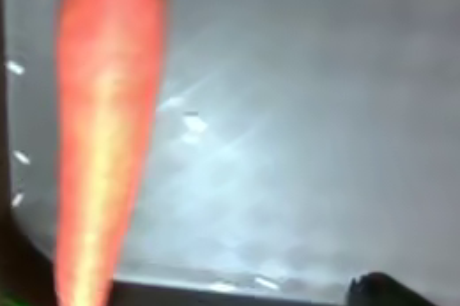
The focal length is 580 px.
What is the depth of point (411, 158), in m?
0.188
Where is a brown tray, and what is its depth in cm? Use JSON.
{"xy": [434, 110], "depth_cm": 18.0}
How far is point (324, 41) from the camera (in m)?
0.172
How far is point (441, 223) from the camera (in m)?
0.200
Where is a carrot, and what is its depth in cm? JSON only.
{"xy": [112, 20], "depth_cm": 15.3}
